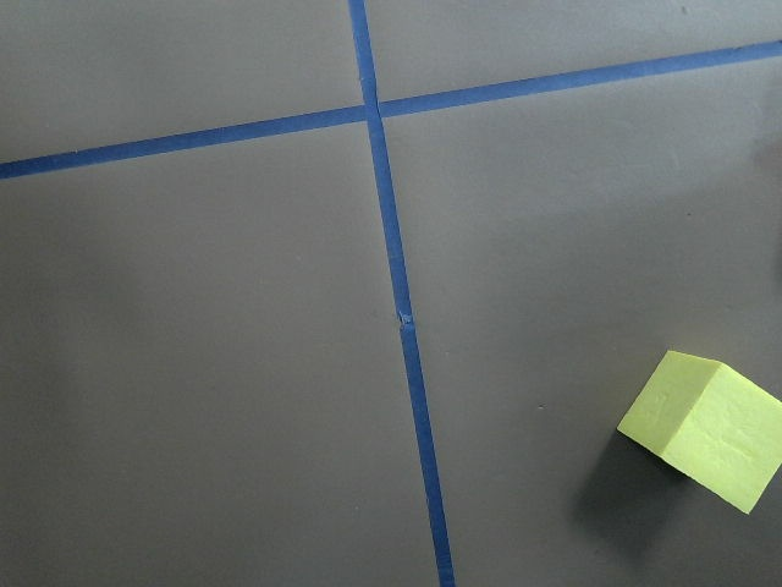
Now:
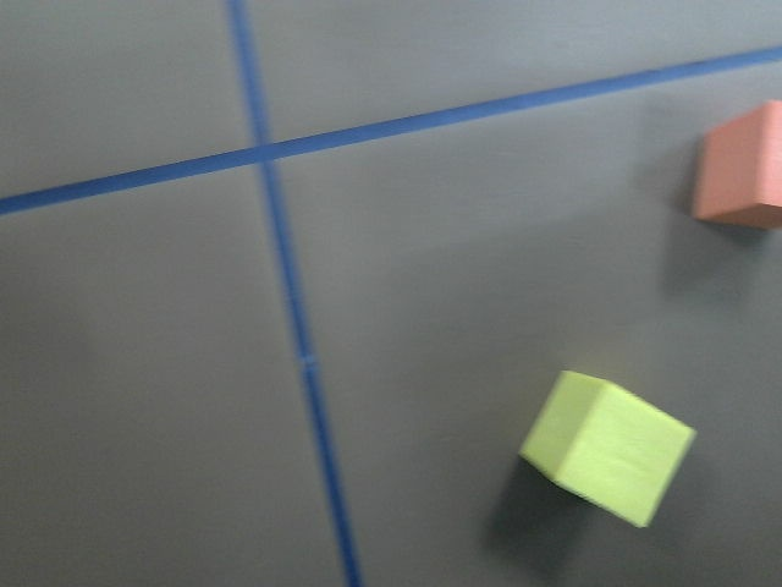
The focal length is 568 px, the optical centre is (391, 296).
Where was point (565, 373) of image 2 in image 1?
[672, 353]
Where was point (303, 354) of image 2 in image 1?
[401, 316]
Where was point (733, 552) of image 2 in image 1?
out of view
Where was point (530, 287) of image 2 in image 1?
[637, 262]
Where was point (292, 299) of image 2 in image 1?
[393, 261]
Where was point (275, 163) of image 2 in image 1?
[381, 122]
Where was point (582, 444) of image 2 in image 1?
[690, 423]
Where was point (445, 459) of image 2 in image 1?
[537, 431]
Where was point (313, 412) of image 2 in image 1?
[408, 375]
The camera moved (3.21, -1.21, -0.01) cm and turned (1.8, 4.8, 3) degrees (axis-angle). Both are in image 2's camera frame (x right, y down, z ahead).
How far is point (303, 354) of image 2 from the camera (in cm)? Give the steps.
In image 1: (401, 316)
Lens distortion: small
Without the rotation = (401, 316) rotated by (-1.8, -4.8, -3) degrees = (355, 335)
Parallax in x = 355 − 303 = 52 px
Pixels from centre = 355 − 391 = -36 px
Depth = (focal length × move right − pixels from centre × move ahead) / parallax = (568 × 3.21 − (-36) × (-0.01)) / 52 = (1823.28 − 0.36) / 52 = 1822.92 / 52 = 35.1 cm
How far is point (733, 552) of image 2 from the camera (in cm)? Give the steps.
In image 1: out of view, so can't triangulate
Depth by eye ≈ 38.6 cm
